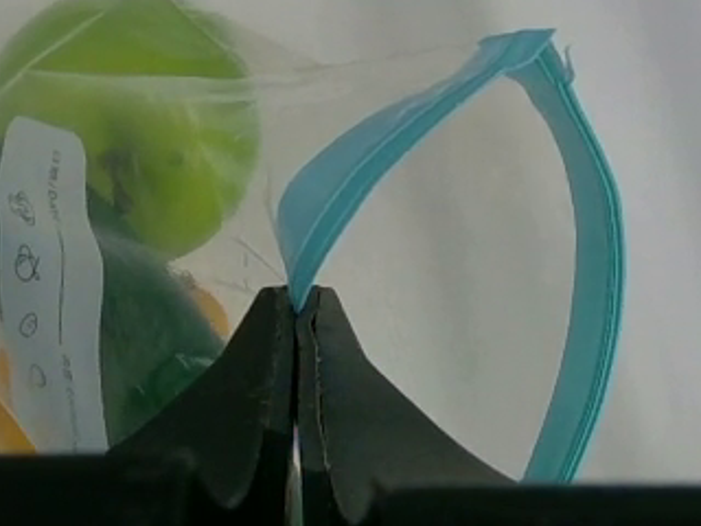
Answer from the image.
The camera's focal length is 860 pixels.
### Measure the surface at x=629, y=356 to the surface at x=533, y=424, straight line. No need to be exact.
0.08 metres

### Could you estimate how far the surface at x=533, y=424 is from the camera? No need to be exact.
0.46 metres

### When you look at this photo, can you tell me which of the two, the surface at x=84, y=459 or the surface at x=629, y=356, is positioned farther away from the camera that took it?
the surface at x=629, y=356

### Give me the depth of the surface at x=217, y=410. No need to be exact.
0.09 metres

